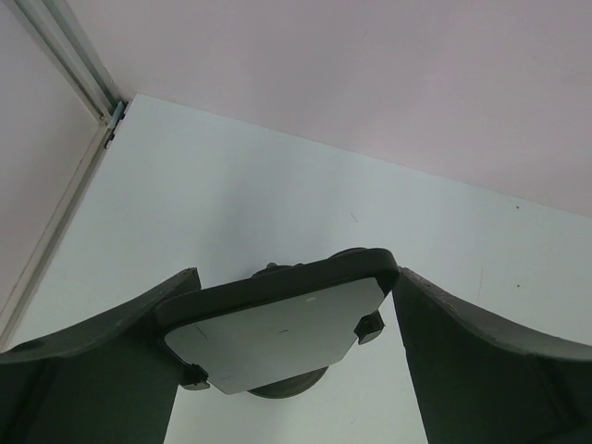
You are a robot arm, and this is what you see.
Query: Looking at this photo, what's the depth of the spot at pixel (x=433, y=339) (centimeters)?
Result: Roughly 10.0 centimeters from the viewpoint.
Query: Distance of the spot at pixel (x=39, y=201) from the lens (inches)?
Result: 14.8 inches or so.
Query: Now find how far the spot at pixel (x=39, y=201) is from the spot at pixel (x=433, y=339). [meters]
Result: Just about 0.420 meters.
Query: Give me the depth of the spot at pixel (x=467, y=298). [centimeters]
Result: About 37.3 centimeters.
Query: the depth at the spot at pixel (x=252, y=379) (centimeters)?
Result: Looks like 17.8 centimeters.
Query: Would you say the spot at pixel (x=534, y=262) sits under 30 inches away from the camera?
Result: Yes.
